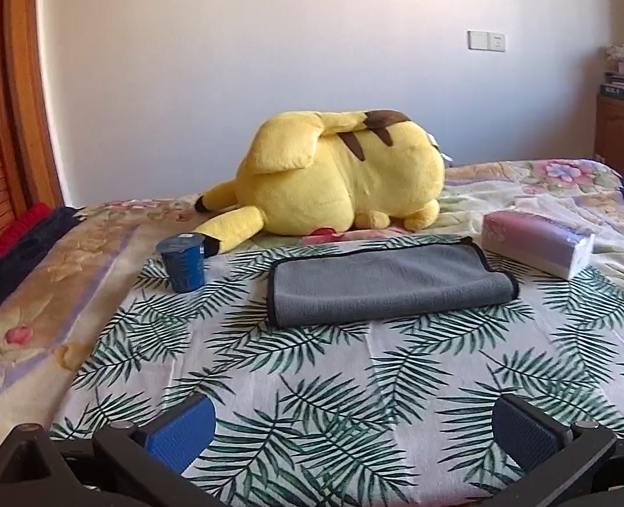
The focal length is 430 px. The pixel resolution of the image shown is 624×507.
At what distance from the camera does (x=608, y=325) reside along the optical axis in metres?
0.393

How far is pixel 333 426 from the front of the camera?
318 mm

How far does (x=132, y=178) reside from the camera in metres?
1.741

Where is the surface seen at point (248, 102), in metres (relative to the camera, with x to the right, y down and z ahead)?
(-0.259, -0.600, 1.631)

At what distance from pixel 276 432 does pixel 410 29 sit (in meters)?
1.625

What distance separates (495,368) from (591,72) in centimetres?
183.4

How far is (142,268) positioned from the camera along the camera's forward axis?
0.675m

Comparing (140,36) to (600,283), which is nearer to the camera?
(600,283)

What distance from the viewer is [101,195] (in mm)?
1766

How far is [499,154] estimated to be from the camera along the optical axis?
1.700 meters

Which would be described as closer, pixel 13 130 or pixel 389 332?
pixel 389 332

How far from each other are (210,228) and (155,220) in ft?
0.900

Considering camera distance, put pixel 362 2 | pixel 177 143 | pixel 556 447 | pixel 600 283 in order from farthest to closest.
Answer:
pixel 177 143, pixel 362 2, pixel 600 283, pixel 556 447

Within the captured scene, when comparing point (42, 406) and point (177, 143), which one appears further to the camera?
point (177, 143)

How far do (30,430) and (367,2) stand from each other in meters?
1.743

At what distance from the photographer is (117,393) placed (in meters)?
0.371

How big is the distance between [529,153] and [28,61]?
218.7 centimetres

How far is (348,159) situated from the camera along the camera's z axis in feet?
2.412

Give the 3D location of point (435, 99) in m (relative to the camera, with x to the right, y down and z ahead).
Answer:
(0.481, -0.635, 1.621)

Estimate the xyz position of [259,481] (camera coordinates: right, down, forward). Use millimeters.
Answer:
(-40, 158, 270)

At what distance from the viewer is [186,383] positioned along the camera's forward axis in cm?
38.3

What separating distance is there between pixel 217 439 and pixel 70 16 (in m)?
1.885

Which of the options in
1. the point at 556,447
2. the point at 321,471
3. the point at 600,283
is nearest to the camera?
the point at 556,447
